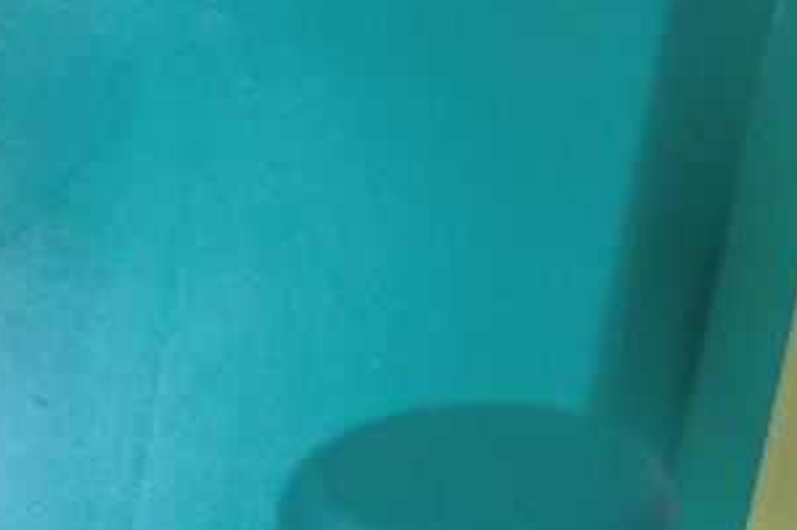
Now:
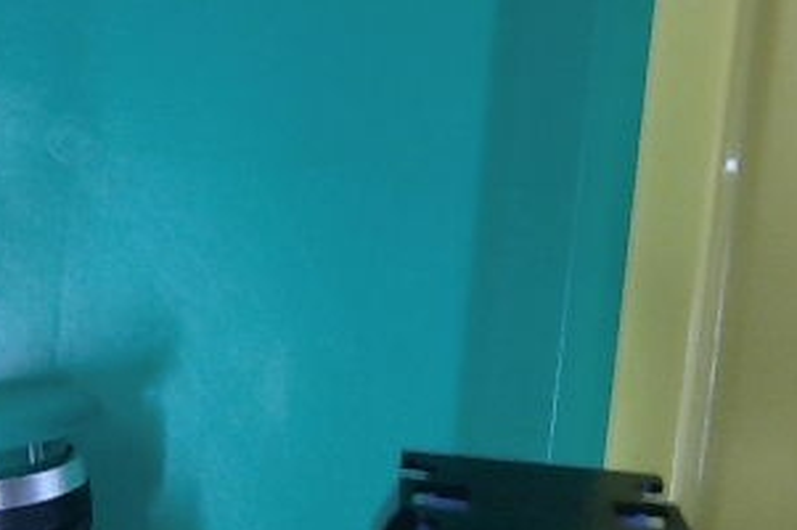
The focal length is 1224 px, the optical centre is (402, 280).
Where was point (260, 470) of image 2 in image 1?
[380, 394]
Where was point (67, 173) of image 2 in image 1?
[203, 58]
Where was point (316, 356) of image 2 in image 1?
[451, 277]
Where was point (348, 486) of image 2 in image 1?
hidden
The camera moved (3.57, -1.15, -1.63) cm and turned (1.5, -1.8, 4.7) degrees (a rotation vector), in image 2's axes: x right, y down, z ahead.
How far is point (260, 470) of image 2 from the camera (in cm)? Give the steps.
In image 1: (380, 394)
Lens distortion: small
Corrected for the turn = (380, 394) rotated by (-1.5, 1.8, -4.7) degrees = (429, 426)
Shift in x = 429 − 260 = 169 px
Pixels from centre = 429 − 402 = 27 px
Depth = (focal length × move right − pixels from centre × move ahead) / shift = (1224 × 3.57 − 27 × (-1.63)) / 169 = (4369.68 − (-44.01)) / 169 = 4413.69 / 169 = 26.1 cm
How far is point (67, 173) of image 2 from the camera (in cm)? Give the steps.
In image 1: (203, 58)
Lens distortion: small
Corrected for the turn = (203, 58) rotated by (-1.5, 1.8, -4.7) degrees = (227, 107)
Shift in x = 227 − 67 = 160 px
Pixels from centre = 227 − 402 = -175 px
Depth = (focal length × move right − pixels from centre × move ahead) / shift = (1224 × 3.57 − (-175) × (-1.63)) / 160 = (4369.68 − 285.25) / 160 = 4084.43 / 160 = 25.5 cm
